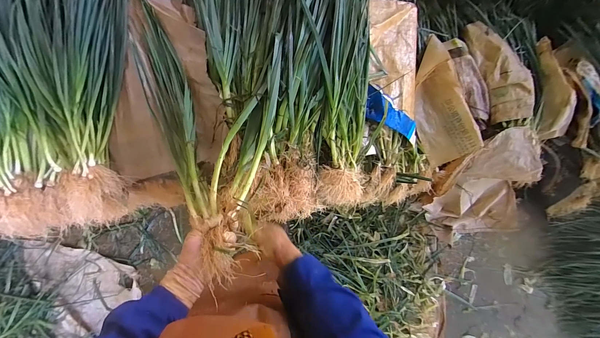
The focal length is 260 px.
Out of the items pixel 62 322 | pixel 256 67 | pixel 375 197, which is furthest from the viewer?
pixel 62 322

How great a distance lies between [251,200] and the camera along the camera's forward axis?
26.69 inches

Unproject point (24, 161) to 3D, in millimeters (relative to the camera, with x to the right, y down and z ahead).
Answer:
(-772, -20, 734)

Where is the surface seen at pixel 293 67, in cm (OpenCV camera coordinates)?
(-1.8, -26.4, 68.6)

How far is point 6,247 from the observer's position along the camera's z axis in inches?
47.93

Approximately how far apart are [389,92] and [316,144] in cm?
28.7

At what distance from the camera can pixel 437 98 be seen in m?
0.95

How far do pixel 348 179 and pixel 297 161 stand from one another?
163 millimetres

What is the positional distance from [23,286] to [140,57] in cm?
127.1

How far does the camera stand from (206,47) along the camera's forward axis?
2.314 feet

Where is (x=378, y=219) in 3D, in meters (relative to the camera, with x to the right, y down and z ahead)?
(0.390, 0.250, 1.309)

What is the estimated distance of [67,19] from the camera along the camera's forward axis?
2.236 feet

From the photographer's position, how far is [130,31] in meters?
0.71

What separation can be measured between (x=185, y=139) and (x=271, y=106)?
0.704 ft

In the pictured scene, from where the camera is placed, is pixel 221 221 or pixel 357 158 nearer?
pixel 221 221

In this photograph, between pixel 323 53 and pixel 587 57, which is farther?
pixel 587 57

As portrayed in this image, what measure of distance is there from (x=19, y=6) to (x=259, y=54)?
0.68 metres

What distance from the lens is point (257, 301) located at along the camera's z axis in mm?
550

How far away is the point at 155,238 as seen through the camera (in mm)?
1312

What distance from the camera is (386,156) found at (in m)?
0.84

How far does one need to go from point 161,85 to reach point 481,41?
3.913ft

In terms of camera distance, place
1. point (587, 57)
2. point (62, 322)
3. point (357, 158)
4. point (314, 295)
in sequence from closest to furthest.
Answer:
point (314, 295), point (357, 158), point (587, 57), point (62, 322)

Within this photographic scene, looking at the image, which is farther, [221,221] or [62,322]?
[62,322]
